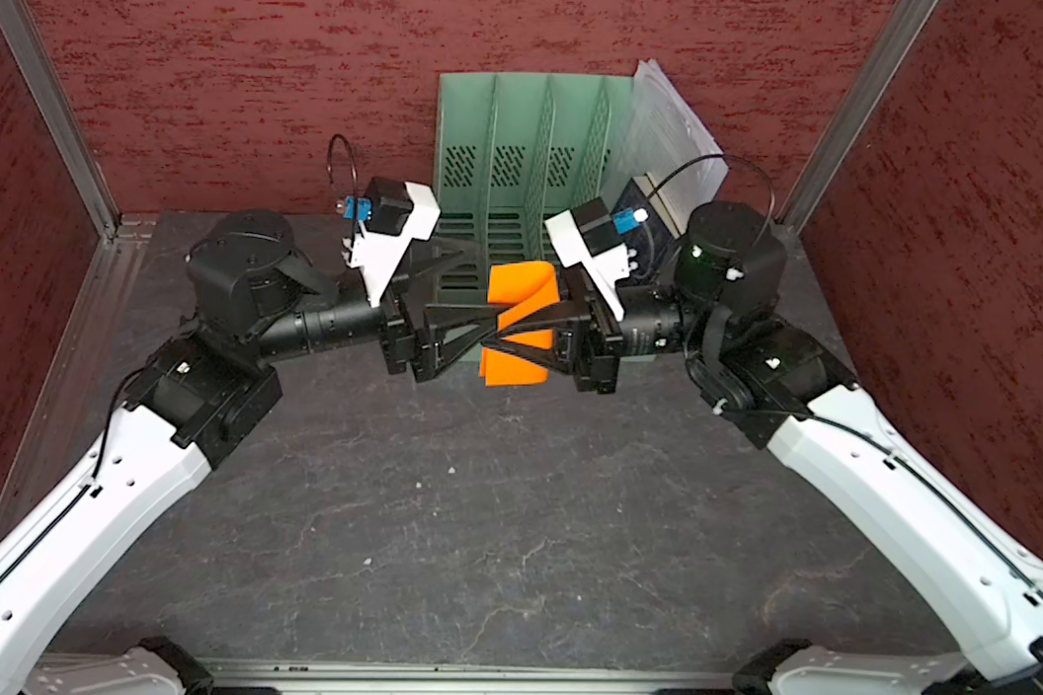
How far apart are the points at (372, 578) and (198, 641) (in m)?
0.207
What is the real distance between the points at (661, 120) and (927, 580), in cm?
69.2
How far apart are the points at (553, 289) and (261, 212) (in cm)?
22.8
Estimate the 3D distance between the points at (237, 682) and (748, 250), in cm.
71.5
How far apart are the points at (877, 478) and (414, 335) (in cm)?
32.0
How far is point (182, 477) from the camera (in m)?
0.470
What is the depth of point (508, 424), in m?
0.989
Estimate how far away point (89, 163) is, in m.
1.157
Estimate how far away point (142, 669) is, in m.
0.622
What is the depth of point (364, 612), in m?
0.833
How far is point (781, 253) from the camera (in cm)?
50.1
